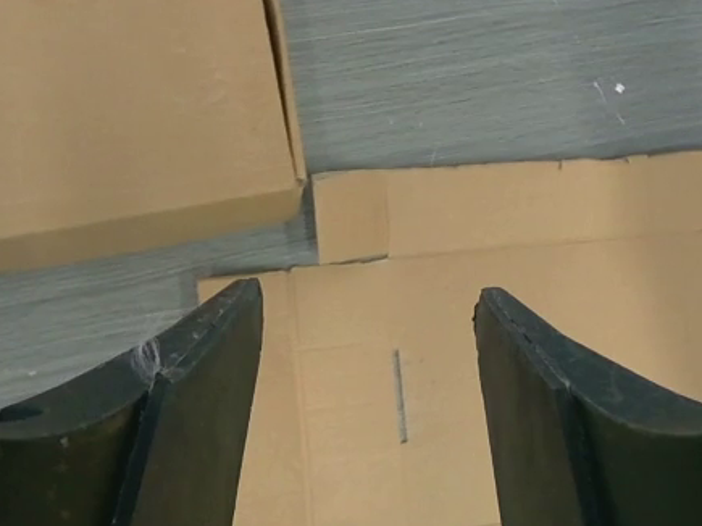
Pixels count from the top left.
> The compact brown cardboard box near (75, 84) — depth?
about 33.7 centimeters
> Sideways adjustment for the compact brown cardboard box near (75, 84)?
15.8 centimeters to the left
